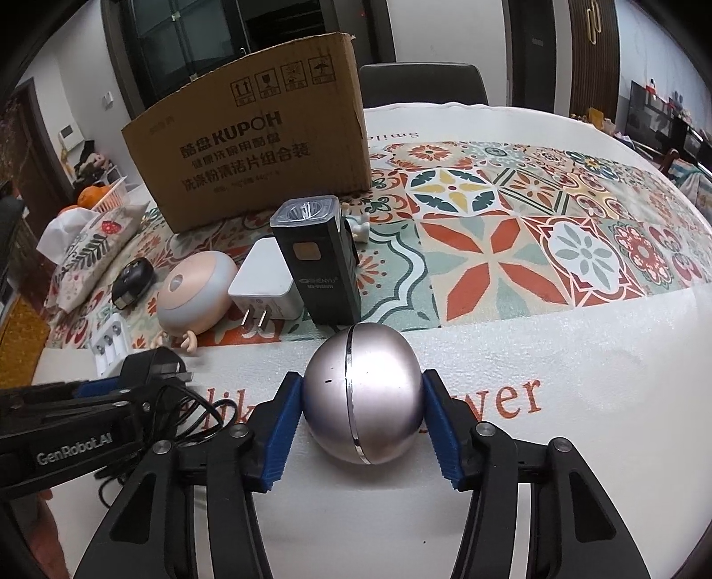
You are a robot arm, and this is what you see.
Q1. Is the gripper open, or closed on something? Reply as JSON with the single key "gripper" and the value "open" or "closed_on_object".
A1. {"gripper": "closed_on_object"}

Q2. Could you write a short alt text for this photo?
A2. A gripper with blue pads holds a shiny rounded object over a table with a colourful tile pattern, with a cardboard box and small gadgets behind it.

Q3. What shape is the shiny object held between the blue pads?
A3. It is rounded, like an egg or a slightly squashed ball.

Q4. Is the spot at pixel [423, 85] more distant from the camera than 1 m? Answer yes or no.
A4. No.

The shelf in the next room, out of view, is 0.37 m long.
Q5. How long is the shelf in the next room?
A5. 0.37 m

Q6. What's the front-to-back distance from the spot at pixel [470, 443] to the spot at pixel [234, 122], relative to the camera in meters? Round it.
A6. 0.10 m.

